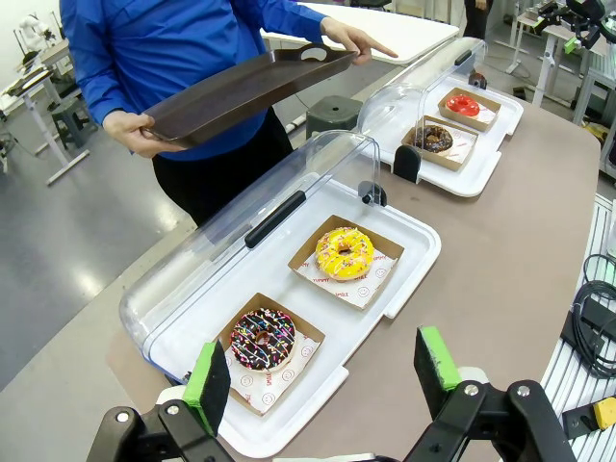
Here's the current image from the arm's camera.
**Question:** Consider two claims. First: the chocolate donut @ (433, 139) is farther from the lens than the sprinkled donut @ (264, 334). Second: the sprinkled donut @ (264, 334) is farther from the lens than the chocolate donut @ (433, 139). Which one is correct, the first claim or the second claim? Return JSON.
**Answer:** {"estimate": "the first claim"}

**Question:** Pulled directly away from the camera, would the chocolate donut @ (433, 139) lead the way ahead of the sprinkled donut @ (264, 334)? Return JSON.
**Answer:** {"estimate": "yes"}

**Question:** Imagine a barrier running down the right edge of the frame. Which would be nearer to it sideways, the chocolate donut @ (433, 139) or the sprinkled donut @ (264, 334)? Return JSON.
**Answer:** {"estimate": "the chocolate donut"}

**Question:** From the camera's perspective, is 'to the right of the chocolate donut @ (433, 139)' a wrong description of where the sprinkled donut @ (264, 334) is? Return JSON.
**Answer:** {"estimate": "yes"}

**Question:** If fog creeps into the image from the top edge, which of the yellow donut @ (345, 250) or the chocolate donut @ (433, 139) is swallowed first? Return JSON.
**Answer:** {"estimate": "the chocolate donut"}

